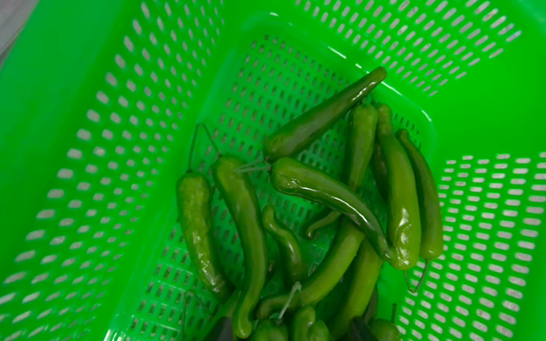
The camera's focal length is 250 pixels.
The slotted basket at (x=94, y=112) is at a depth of 10 centimeters.
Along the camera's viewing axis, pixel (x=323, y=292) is 15 centimeters out.
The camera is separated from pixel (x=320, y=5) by 18 centimeters.
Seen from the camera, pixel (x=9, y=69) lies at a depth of 8 centimeters.
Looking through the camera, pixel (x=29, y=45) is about 8 centimeters away.
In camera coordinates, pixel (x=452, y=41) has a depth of 17 centimeters.
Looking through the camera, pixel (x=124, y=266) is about 16 centimeters away.
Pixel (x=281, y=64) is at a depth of 20 centimeters.
